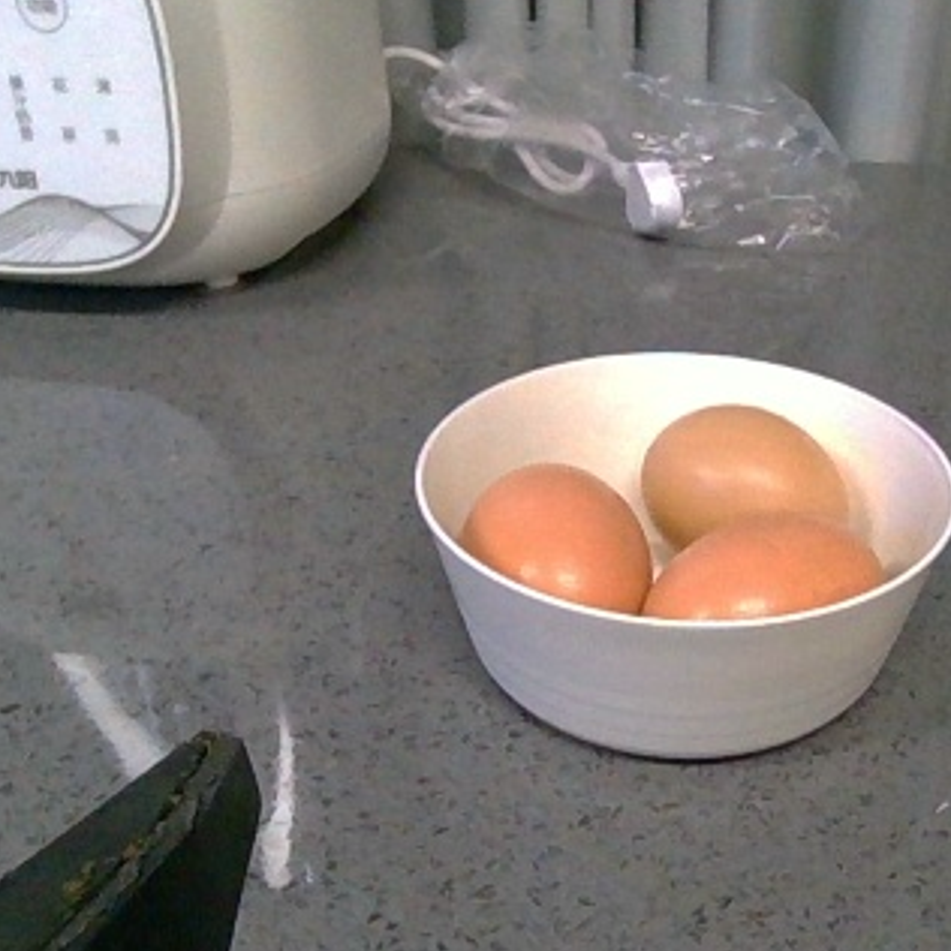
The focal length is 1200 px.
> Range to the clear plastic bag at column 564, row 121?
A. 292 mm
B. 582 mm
B
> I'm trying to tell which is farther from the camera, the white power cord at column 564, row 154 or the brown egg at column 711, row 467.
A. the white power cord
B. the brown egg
A
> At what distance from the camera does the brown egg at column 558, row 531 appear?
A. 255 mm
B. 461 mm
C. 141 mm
A
